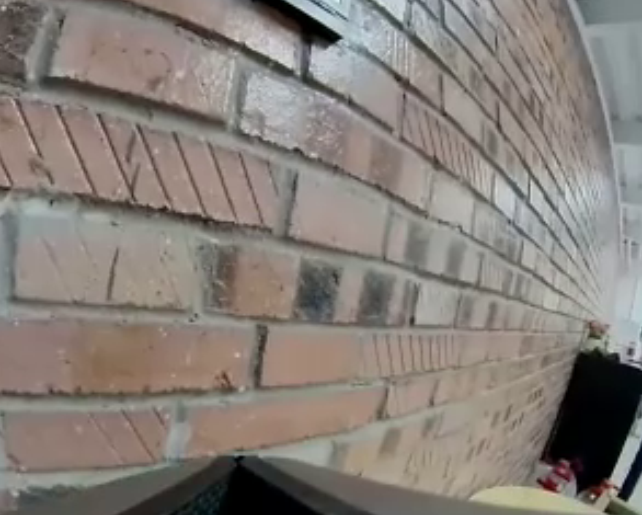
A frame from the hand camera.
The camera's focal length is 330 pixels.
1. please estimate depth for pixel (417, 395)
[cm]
42.2 cm
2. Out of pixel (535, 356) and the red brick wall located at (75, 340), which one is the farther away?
pixel (535, 356)
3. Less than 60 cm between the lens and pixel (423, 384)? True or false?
true
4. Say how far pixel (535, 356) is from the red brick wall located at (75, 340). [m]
1.086 m
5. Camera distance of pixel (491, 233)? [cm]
51.4 cm
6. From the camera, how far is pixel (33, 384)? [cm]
13.3 cm
